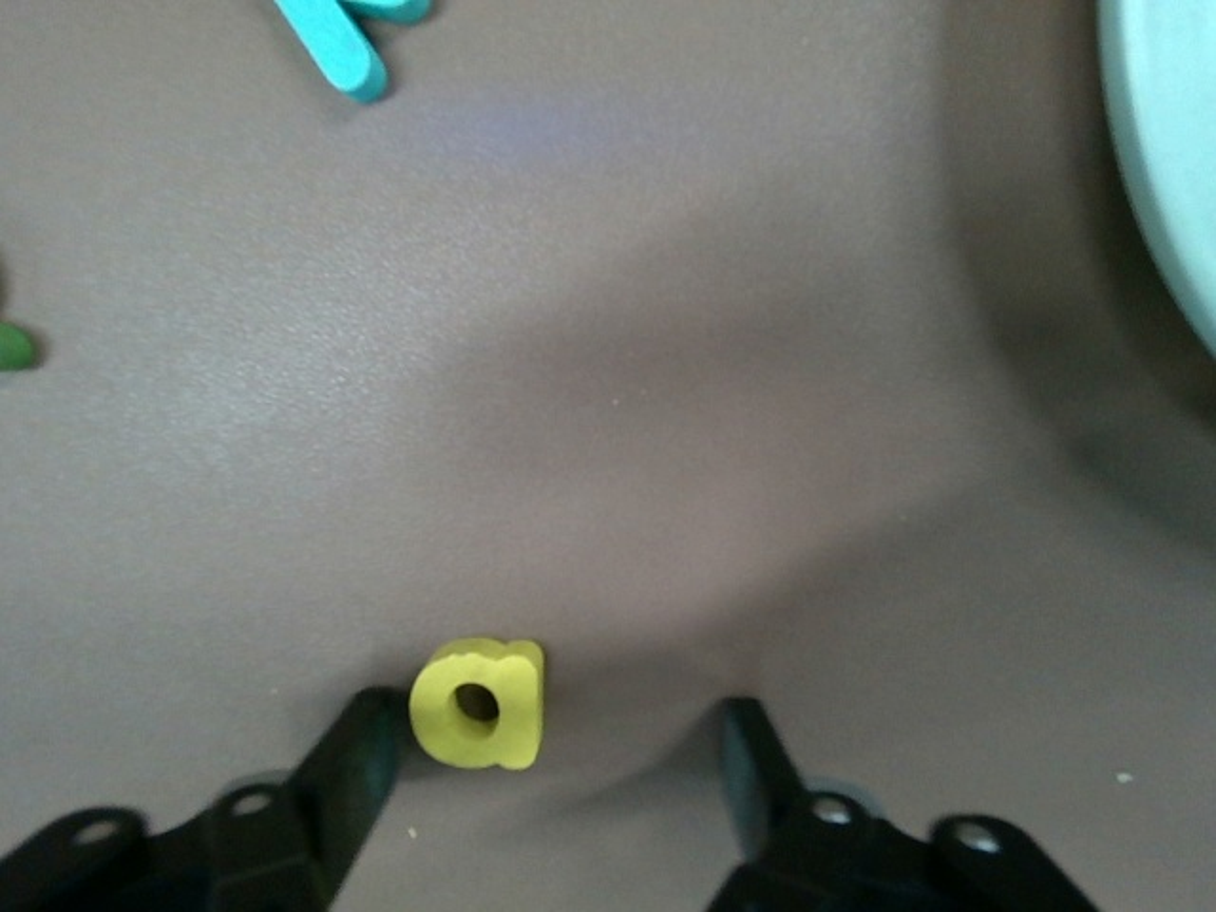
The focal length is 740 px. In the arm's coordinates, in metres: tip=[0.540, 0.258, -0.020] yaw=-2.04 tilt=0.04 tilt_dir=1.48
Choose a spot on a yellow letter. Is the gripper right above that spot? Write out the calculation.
Yellow letter: at (479, 703)
Where the gripper would land: (564, 726)
Gap right in the picture ~ -0.016 m
Gap up in the picture ~ 0.012 m
Picture right, in the arm's axes = (cos(yaw), sin(yaw)) = (cos(-2.04), sin(-2.04)) = (-0.452, -0.892)
Picture up, in the arm's axes = (-sin(yaw), cos(yaw)) = (0.892, -0.452)
Move = gap right * picture right + gap up * picture up = -0.016 * (-0.452, -0.892) + 0.012 * (0.892, -0.452) = (0.018, 0.009) m
New position = tip + move = (0.540, 0.258) + (0.018, 0.009) = (0.558, 0.267) m
Distance to move = sqrt(0.018**2 + 0.009**2) = 0.02012 m
Lined up (within 0.02 m)? 0.02012 >= 0.02, so no
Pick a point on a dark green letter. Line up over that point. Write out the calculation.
Dark green letter: at (12, 346)
Where the gripper would land: (564, 726)
Gap right in the picture ~ -0.099 m
Gap up in the picture ~ 0.084 m
Picture right, in the arm's axes = (cos(yaw), sin(yaw)) = (cos(-2.04), sin(-2.04)) = (-0.452, -0.892)
Picture up, in the arm's axes = (-sin(yaw), cos(yaw)) = (0.892, -0.452)
Move = gap right * picture right + gap up * picture up = -0.099 * (-0.452, -0.892) + 0.084 * (0.892, -0.452) = (0.120, 0.050) m
New position = tip + move = (0.540, 0.258) + (0.120, 0.050) = (0.660, 0.308) m
Distance to move = sqrt(0.120**2 + 0.050**2) = 0.130 m
Lined up to begin with (within 0.02 m)? 0.130 >= 0.02, so no
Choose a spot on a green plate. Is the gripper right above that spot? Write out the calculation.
Green plate: at (1169, 152)
Where the gripper would land: (564, 726)
Gap right in the picture ~ 0.093 m
Gap up in the picture ~ 0.109 m
Picture right, in the arm's axes = (cos(yaw), sin(yaw)) = (cos(-2.04), sin(-2.04)) = (-0.452, -0.892)
Picture up, in the arm's axes = (-sin(yaw), cos(yaw)) = (0.892, -0.452)
Move = gap right * picture right + gap up * picture up = 0.093 * (-0.452, -0.892) + 0.109 * (0.892, -0.452) = (0.055, -0.132) m
New position = tip + move = (0.540, 0.258) + (0.055, -0.132) = (0.595, 0.126) m
Distance to move = sqrt(0.055**2 + (-0.132)**2) = 0.143 m
Lined up (within 0.02 m)? 0.143 >= 0.02, so no
